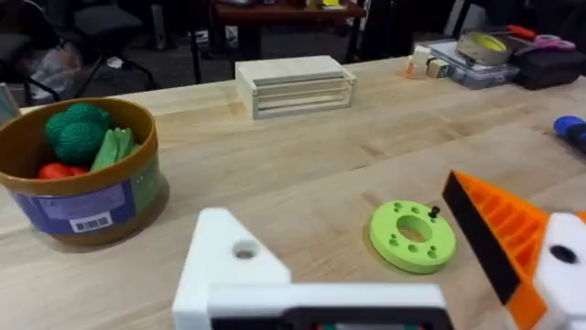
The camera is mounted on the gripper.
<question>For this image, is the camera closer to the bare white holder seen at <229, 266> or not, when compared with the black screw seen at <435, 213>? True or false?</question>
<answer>True</answer>
